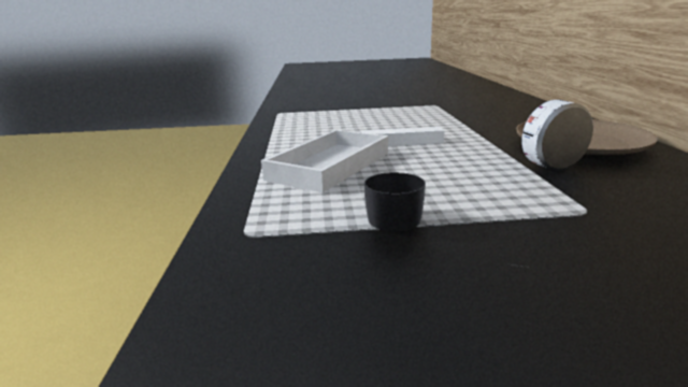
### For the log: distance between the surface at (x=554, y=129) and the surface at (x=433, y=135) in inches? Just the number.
7.6

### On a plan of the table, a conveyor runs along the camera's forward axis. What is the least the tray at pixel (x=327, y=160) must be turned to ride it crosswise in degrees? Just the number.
58

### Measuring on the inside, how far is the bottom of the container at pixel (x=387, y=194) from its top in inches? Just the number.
1.3

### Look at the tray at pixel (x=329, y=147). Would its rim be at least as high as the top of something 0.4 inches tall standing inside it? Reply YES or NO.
YES

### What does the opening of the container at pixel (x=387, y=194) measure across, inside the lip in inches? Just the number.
2.3

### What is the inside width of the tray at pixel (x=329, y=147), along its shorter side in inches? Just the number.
3.2

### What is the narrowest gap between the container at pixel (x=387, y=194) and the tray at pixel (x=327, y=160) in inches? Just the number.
3.1

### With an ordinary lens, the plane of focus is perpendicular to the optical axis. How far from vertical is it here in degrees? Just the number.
22

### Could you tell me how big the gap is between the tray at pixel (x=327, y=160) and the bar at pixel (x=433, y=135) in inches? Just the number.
0.5

